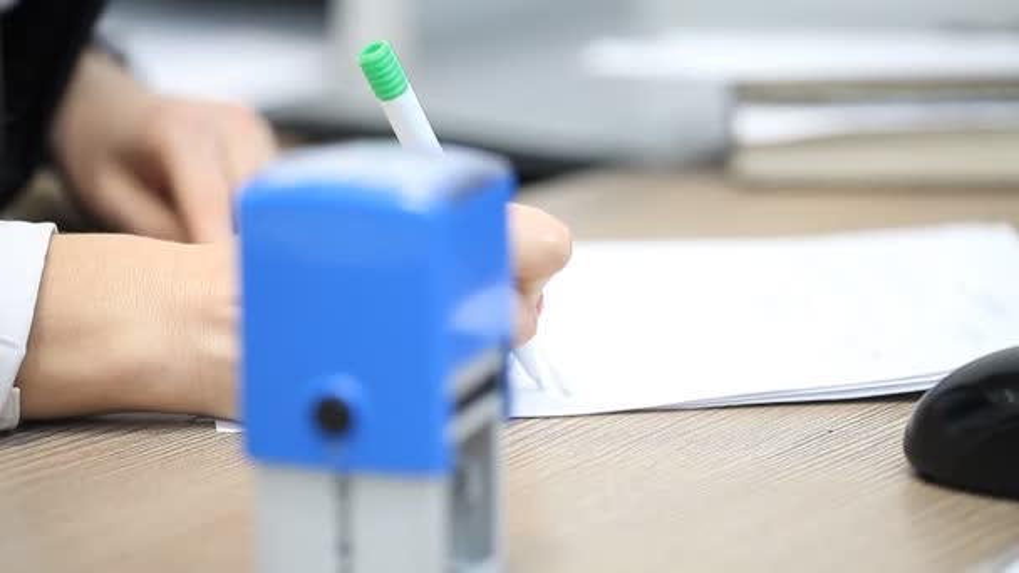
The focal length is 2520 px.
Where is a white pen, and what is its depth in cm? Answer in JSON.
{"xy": [418, 136], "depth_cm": 89.7}
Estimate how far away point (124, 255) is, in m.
0.995
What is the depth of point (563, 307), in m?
1.122
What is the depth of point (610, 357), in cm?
105.4
